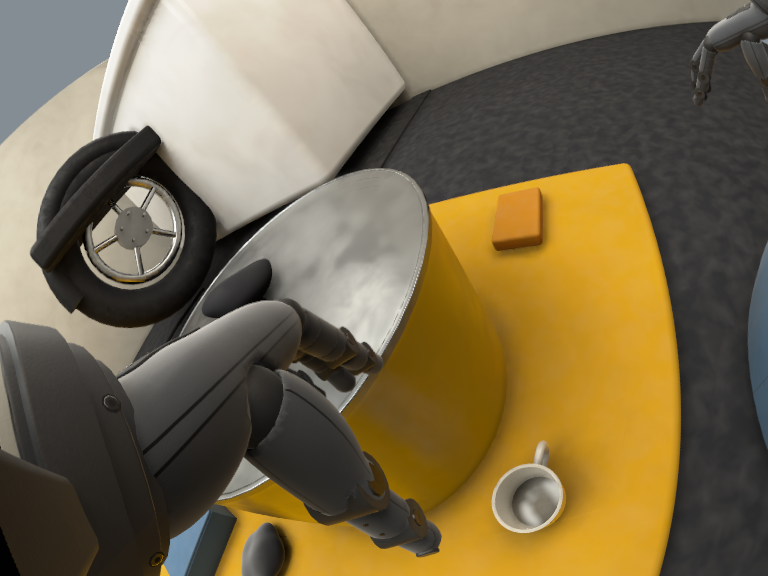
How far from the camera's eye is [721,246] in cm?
38.7

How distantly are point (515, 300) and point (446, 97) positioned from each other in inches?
68.22

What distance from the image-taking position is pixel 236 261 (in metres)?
0.631

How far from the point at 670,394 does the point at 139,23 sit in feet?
6.851

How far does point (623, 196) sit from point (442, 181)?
0.668 meters

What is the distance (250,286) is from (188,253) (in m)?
1.837

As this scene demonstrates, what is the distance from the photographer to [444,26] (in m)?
1.640

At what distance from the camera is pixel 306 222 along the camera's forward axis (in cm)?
51.8

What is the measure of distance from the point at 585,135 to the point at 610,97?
12.31 inches

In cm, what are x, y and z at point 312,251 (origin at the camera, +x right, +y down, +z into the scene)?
(-9.6, -4.9, 42.9)

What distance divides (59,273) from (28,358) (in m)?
2.034

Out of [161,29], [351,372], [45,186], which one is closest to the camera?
[351,372]

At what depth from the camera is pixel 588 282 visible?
0.504m

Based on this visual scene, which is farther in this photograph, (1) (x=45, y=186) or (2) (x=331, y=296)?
(1) (x=45, y=186)

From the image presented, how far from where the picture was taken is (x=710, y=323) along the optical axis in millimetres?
347

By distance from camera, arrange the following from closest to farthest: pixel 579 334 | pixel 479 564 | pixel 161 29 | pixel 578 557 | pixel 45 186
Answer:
pixel 578 557
pixel 479 564
pixel 579 334
pixel 161 29
pixel 45 186

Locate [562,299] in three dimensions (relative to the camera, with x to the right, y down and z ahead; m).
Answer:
(0.317, 0.020, 0.518)

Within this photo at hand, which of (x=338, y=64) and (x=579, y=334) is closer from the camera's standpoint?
(x=579, y=334)

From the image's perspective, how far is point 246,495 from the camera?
8.73 inches

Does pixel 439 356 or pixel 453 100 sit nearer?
pixel 439 356

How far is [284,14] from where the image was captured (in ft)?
4.050

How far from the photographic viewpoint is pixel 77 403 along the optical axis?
0.104ft

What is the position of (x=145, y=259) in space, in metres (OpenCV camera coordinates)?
(-2.339, -0.279, 2.585)
